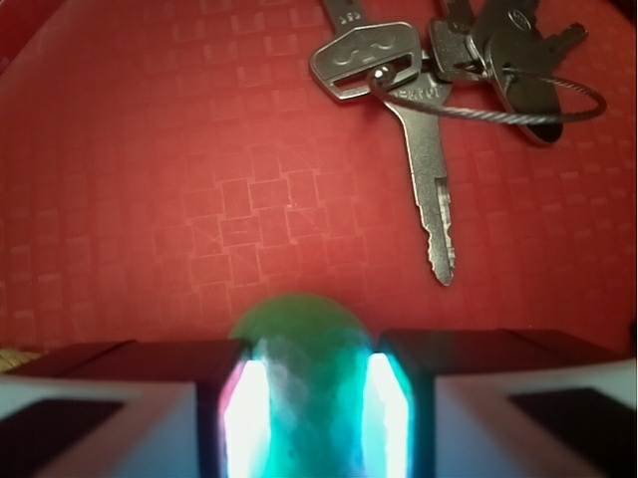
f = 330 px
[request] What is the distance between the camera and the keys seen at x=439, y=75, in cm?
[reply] 9.4 centimeters from the camera.
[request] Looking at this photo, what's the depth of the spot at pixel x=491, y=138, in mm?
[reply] About 96 millimeters from the camera.
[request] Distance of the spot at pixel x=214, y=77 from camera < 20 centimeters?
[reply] yes
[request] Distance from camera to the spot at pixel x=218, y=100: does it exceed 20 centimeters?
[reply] no
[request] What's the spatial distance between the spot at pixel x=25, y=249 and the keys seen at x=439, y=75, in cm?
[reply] They're about 13.0 centimeters apart.
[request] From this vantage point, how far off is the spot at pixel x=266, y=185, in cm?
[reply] I'd say 9.3 centimeters.
